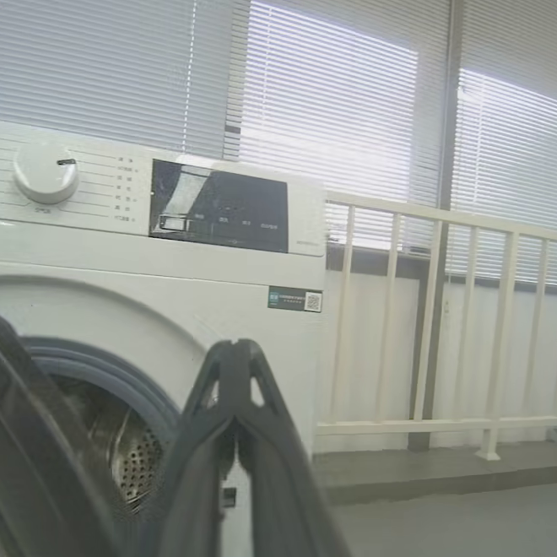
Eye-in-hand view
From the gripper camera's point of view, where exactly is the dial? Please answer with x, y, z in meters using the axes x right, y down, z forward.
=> (-0.179, -0.095, 0.367)
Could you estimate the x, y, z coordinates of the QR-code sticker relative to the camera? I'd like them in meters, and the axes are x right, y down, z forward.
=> (0.072, 0.027, 0.454)
